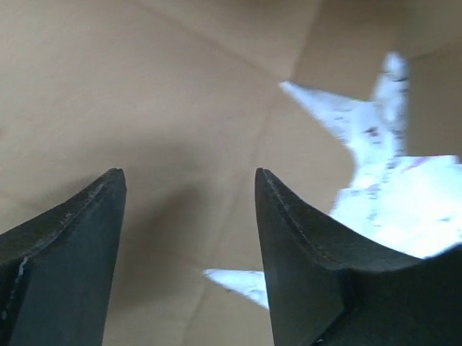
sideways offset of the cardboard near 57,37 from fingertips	Left by 5.2cm.
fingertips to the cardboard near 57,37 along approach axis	4.8cm.
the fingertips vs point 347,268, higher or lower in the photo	Higher.
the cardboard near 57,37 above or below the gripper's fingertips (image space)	Above.
